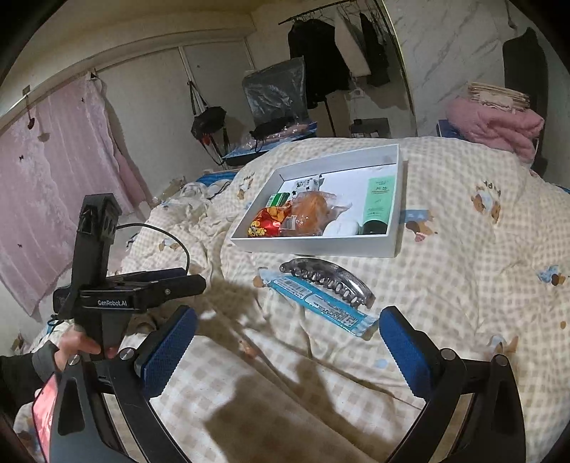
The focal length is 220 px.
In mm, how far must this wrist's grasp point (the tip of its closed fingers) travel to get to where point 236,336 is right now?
95

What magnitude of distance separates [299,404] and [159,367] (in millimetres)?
107

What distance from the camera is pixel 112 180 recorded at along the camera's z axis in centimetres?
107.5

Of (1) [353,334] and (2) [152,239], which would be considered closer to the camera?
(1) [353,334]

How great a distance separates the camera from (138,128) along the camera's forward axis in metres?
1.163

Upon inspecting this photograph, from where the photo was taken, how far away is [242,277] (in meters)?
0.311

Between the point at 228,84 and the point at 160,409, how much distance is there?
2.267 meters

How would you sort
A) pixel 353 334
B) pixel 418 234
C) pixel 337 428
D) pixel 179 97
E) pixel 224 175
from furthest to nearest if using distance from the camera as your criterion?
pixel 179 97 > pixel 224 175 > pixel 418 234 > pixel 353 334 > pixel 337 428

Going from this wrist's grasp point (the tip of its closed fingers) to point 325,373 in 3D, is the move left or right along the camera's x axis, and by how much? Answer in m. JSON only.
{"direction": "right", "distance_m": 0.028}

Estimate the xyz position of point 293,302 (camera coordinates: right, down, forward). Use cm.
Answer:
(0.7, 6.7, 24.6)

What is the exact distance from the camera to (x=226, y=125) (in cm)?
172.4

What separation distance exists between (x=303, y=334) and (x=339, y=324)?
5.2cm

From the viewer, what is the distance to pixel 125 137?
1.106 meters

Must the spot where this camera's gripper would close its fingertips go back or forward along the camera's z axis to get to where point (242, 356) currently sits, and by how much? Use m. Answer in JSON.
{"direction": "forward", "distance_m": 0.042}

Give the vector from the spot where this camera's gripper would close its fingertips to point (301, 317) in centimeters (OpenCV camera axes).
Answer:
(1.6, 4.7, 11.0)

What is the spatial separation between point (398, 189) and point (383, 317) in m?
0.209

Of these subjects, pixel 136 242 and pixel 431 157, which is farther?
pixel 136 242

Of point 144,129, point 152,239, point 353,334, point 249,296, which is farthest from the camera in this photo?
point 144,129

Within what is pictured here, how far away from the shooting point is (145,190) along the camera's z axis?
1.350 meters

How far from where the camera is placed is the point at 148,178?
1.346 metres

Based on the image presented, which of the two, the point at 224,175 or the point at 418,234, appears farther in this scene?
the point at 224,175

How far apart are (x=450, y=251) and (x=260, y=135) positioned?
1060mm

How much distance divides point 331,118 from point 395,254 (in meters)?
1.820

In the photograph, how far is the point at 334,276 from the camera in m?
0.241

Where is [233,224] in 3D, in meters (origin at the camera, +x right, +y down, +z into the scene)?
(-0.111, -0.041, 0.442)

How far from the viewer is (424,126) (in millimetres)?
990

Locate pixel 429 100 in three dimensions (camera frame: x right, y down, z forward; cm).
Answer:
(81.3, -82.4, 86.1)
